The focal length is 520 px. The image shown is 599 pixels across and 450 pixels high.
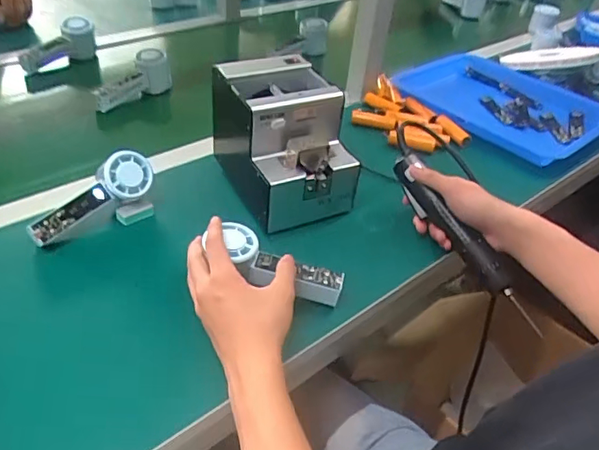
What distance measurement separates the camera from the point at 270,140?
2.029 feet

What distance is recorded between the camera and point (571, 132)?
0.892 m

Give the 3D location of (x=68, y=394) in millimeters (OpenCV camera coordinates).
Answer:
(-261, 191, 591)

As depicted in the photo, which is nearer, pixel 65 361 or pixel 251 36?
pixel 65 361

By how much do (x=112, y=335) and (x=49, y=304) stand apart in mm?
76

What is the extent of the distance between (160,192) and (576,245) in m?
0.489

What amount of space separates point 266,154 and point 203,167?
0.158 metres

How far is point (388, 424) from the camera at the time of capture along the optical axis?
63.8cm

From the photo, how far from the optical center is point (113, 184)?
0.610 meters

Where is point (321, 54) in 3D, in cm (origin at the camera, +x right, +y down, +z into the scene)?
(4.6, -36.0, 109.8)

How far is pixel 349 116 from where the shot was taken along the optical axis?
86.7cm

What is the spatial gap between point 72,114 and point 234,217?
357mm

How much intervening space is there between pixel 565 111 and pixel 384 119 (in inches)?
13.85

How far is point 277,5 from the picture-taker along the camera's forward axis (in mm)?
1287

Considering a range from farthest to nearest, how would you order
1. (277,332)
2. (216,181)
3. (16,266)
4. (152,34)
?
1. (152,34)
2. (216,181)
3. (16,266)
4. (277,332)

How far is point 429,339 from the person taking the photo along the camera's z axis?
3.378ft

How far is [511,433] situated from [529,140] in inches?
22.86

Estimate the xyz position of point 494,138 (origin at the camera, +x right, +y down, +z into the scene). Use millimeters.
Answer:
(318, -142, 854)

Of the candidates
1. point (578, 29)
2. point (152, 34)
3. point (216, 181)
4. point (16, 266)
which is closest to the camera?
point (16, 266)

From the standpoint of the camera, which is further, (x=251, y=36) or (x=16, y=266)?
(x=251, y=36)

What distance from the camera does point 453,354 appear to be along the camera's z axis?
3.429 feet

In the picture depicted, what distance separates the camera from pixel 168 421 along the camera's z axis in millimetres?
619

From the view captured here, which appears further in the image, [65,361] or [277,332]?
[65,361]
